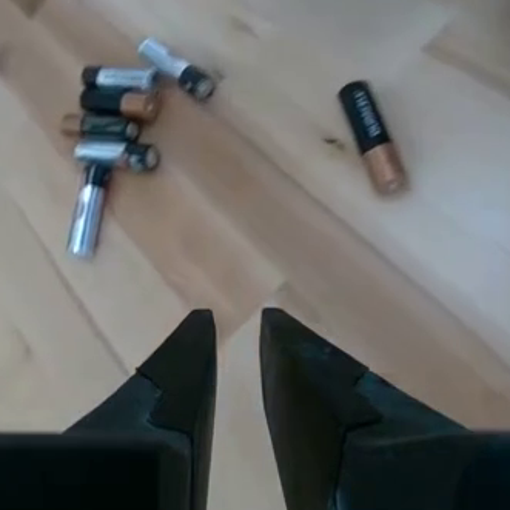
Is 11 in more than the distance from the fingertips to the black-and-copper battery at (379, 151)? yep
